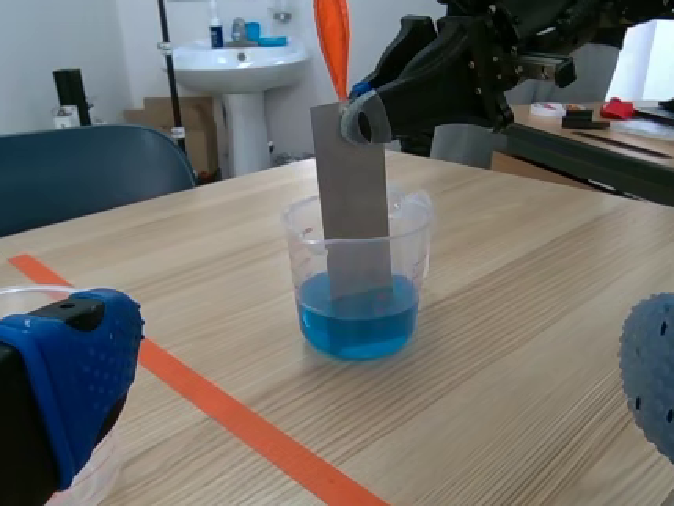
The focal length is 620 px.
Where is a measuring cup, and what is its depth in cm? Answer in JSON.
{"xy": [360, 321], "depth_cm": 37.1}
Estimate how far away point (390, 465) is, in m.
0.304
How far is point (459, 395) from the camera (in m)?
0.356
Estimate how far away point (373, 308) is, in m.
0.367
